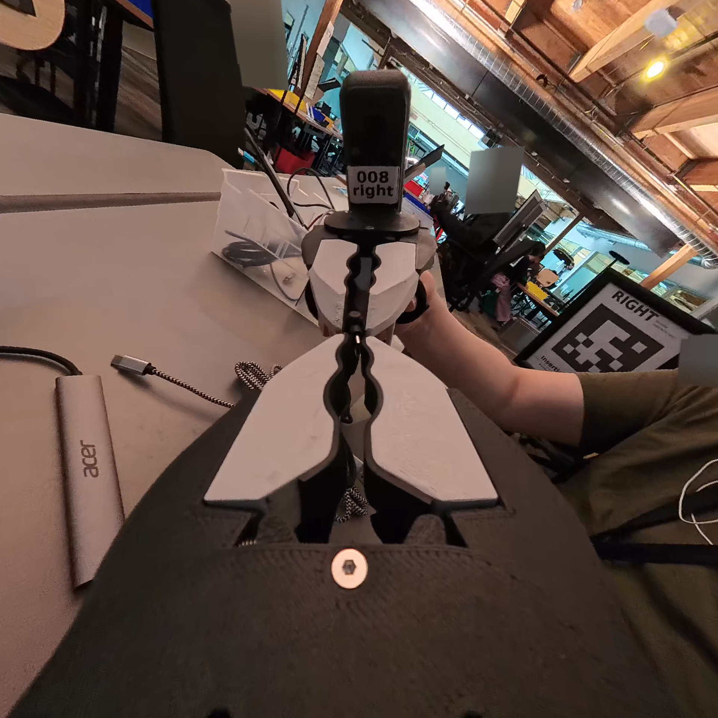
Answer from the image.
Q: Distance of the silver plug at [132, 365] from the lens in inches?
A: 8.6 inches, roughly.
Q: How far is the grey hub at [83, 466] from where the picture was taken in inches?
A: Looks like 6.4 inches.
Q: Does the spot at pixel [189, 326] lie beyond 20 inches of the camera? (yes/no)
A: No.
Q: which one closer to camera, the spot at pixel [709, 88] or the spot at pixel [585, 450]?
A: Going with the spot at pixel [585, 450].
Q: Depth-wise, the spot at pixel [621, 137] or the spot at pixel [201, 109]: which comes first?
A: The closer one is the spot at pixel [201, 109].
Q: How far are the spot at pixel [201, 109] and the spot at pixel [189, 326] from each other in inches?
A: Close to 34.5 inches.
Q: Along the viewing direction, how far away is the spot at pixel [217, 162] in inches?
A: Estimated at 26.9 inches.
